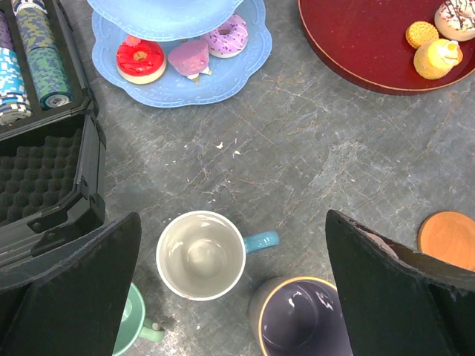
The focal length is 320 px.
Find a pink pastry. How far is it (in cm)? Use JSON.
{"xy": [227, 38], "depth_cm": 44.5}
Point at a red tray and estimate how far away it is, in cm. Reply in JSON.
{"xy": [354, 27], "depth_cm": 49.8}
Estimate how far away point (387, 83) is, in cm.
46.9
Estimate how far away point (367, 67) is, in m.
0.48
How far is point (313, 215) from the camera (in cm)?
41.3
